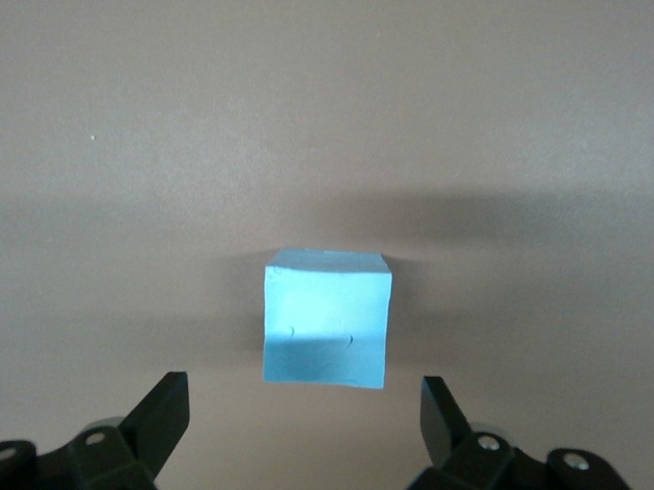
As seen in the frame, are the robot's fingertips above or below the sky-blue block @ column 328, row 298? below
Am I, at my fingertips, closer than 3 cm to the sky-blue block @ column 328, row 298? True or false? false
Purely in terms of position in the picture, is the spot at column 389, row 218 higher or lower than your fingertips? higher
